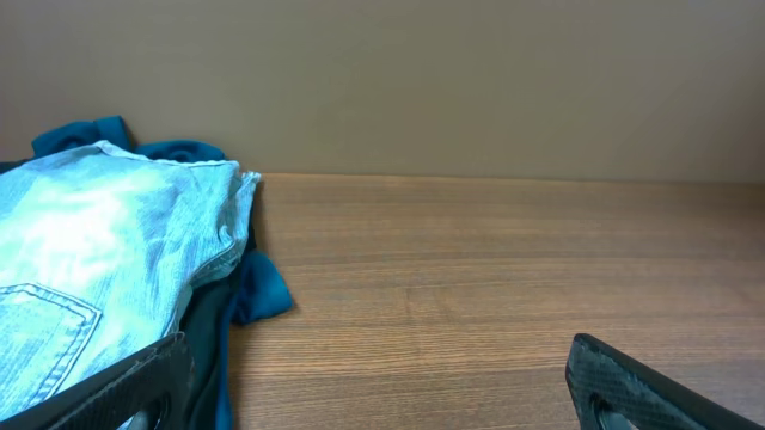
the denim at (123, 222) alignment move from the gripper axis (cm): left by 22.1, down by 7.7
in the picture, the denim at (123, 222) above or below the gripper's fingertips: above
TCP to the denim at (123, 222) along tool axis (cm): 22.1
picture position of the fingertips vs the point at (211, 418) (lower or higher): higher
